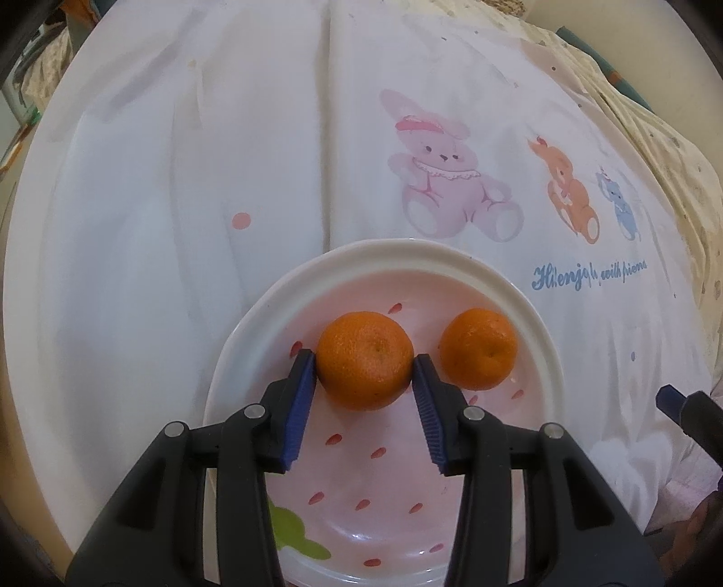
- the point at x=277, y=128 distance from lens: 16 centimetres
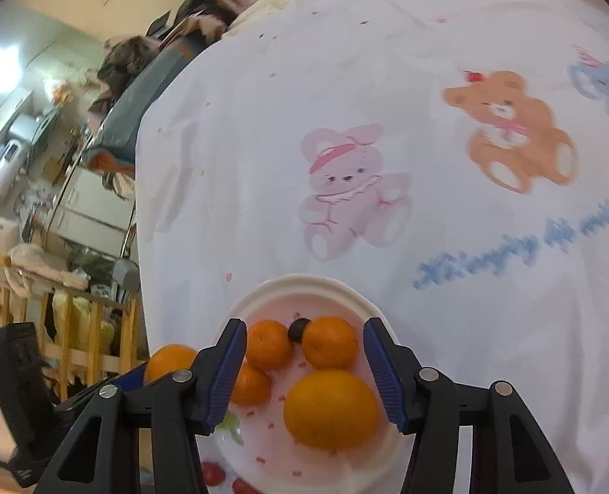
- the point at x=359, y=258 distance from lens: 21 centimetres
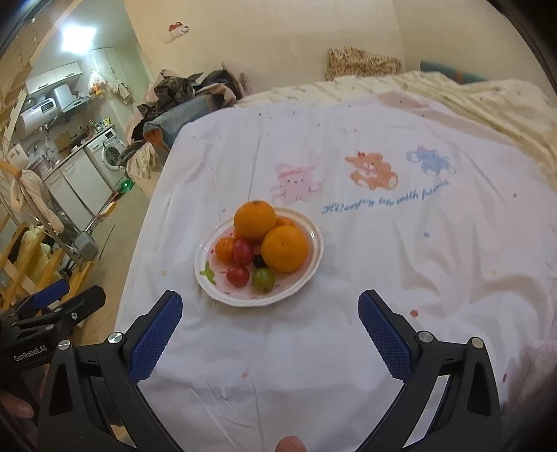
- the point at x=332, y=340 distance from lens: 21 centimetres
